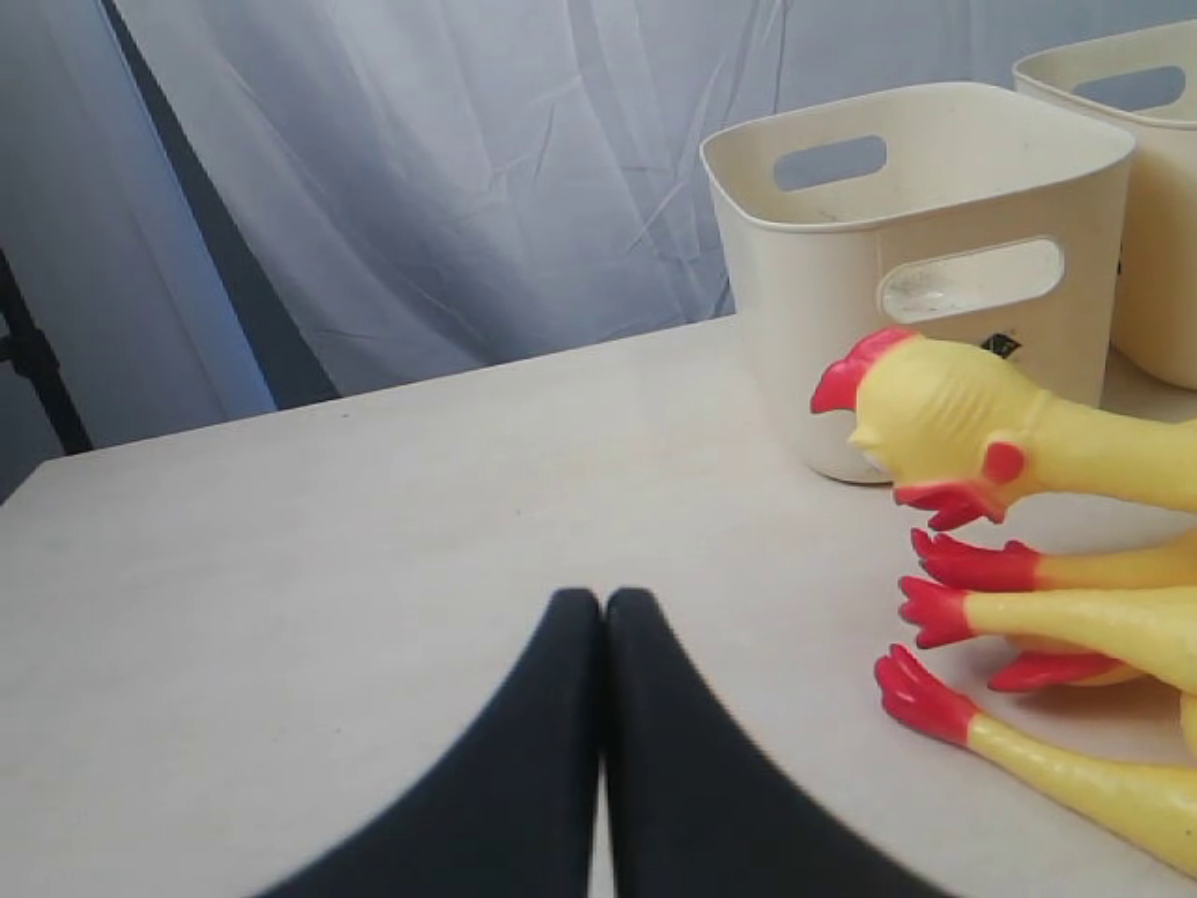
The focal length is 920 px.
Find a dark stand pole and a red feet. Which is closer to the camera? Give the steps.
Dark stand pole: pixel (30, 356), depth ~ 77.2 cm
Red feet: pixel (917, 700), depth ~ 32.2 cm
Comparison: 32.2 < 77.2
Closer to the camera: red feet
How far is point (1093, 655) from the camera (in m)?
0.300
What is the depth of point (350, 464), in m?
0.608
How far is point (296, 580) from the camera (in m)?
0.503
